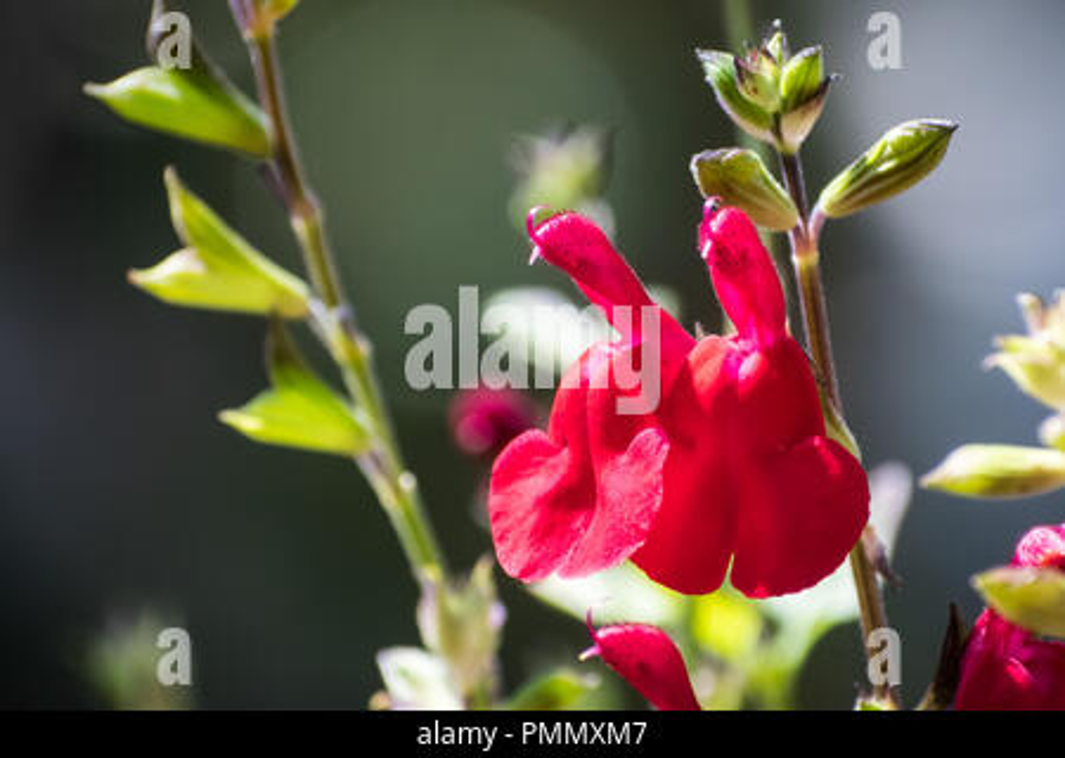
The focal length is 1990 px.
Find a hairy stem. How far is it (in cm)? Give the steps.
Position in the image: (344, 325)
Endpoints: (249, 36), (424, 576)
Size in pixels = √((424 - 249)² + (576 - 36)²) = 568 px
True size ≈ 4.5 cm
Distance from the camera = focal length · true size / size in pixels = 1990 · 4.5 / 568 = 15.8 cm
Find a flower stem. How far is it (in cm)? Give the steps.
Position in the image: (831, 389)
Endpoints: (789, 157), (893, 707)
Size in pixels = √((893 - 789)² + (707 - 157)²) = 560 px
True size ≈ 3.5 cm
Distance from the camera = focal length · true size / size in pixels = 1990 · 3.5 / 560 = 12.4 cm
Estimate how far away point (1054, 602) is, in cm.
11.3
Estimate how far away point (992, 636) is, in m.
0.130
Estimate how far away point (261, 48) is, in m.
0.157
